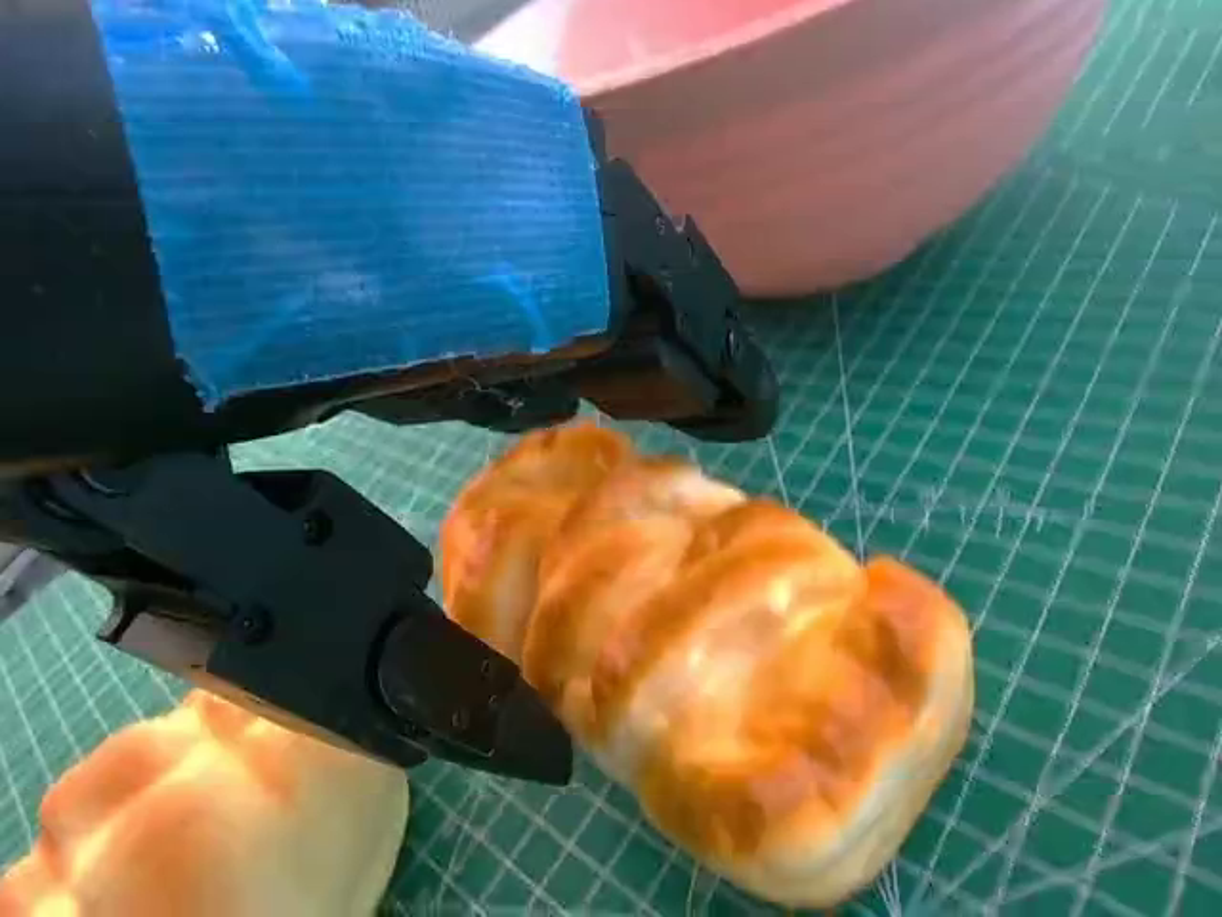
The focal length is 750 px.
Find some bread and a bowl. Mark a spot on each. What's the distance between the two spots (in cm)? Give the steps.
Bread: at (774, 688), depth ≈ 11.1 cm
Bowl: at (821, 132), depth ≈ 16.2 cm
Difference across the image ≈ 10.8 cm
Depth difference = 16.2 - 11.1 = 5.1 cm
Straight-line distance = √(difference across the image² + depth difference²) = √(10.8² + 5.1²) = 11.9 cm
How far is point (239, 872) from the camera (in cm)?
12.5
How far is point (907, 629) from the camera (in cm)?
10.8
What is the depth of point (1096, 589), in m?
0.137
